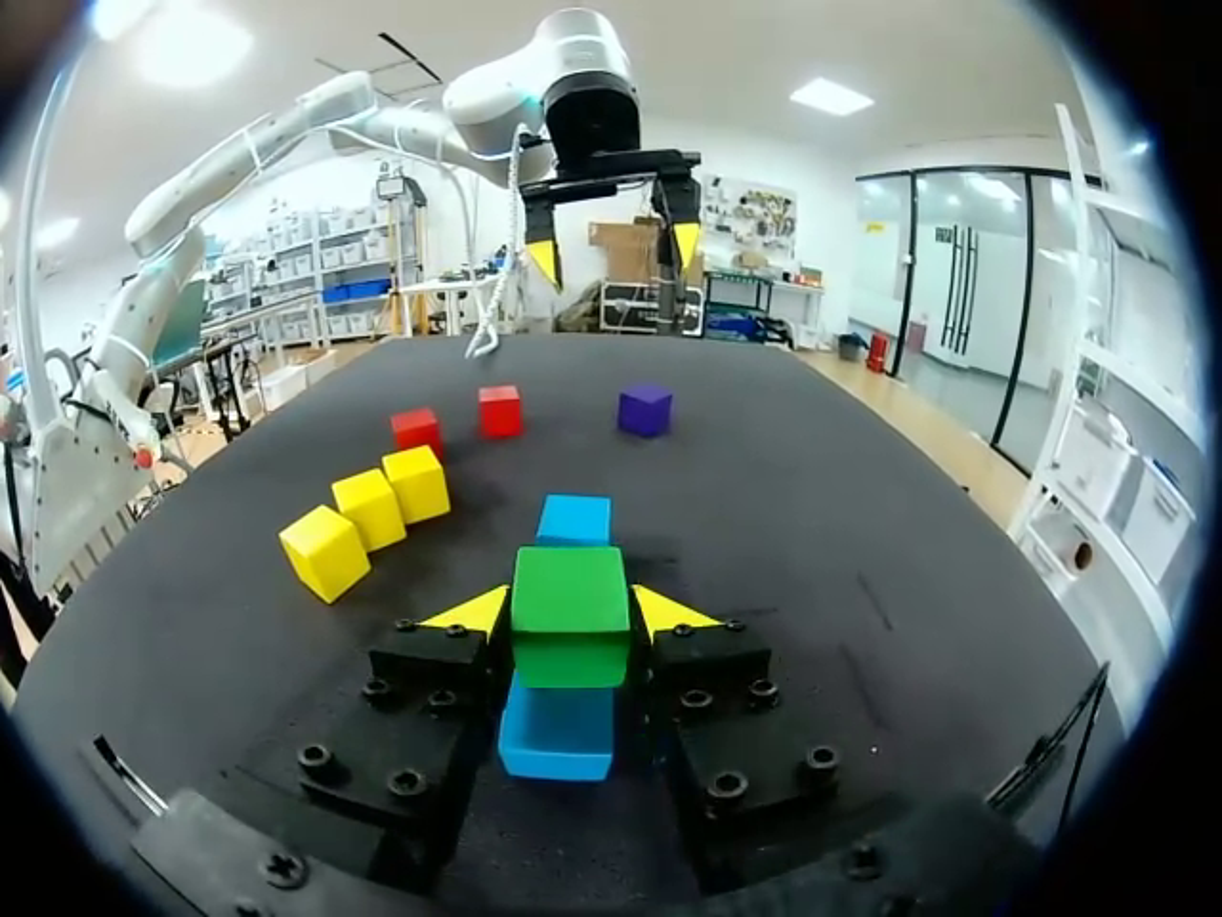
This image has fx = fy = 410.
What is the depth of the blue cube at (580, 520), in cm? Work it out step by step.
True size ≈ 2.9 cm
Edge pixels: (541, 520), (610, 520)
Size in pixels = 610 - 541 = 69 px
Depth = focal length · true size / size in pixels = 410 · 2.9 / 69 = 17.2 cm
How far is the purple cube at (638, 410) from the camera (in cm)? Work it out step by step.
True size ≈ 3.9 cm
Edge pixels: (619, 410), (669, 410)
Size in pixels = 669 - 619 = 50 px
Depth = focal length · true size / size in pixels = 410 · 3.9 / 50 = 32.0 cm
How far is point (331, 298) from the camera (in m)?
3.76
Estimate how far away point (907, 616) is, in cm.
13.8
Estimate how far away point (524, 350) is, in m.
0.53
